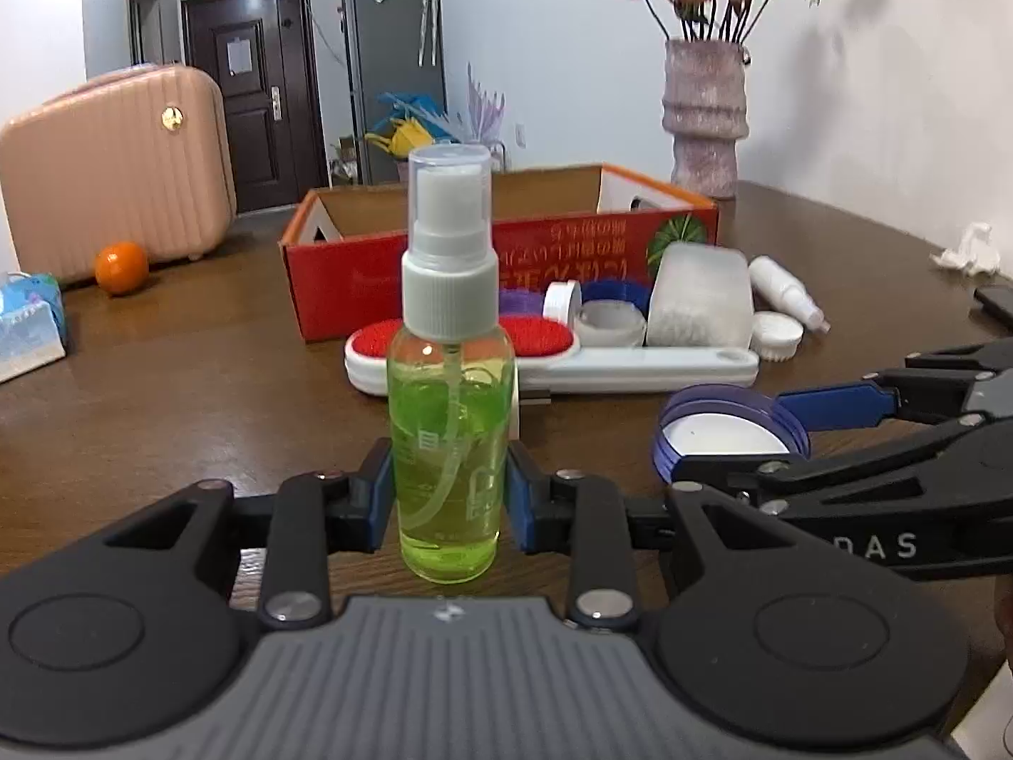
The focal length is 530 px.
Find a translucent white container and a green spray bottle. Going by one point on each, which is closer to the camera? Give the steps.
Translucent white container: at (701, 295), depth ~ 29.2 cm
Green spray bottle: at (452, 356), depth ~ 11.4 cm
Comparison: 11.4 < 29.2
Answer: green spray bottle
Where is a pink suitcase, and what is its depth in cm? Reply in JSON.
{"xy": [127, 157], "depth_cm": 51.6}
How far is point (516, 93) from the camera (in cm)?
197.7
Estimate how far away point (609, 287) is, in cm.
36.6
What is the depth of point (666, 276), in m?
0.312
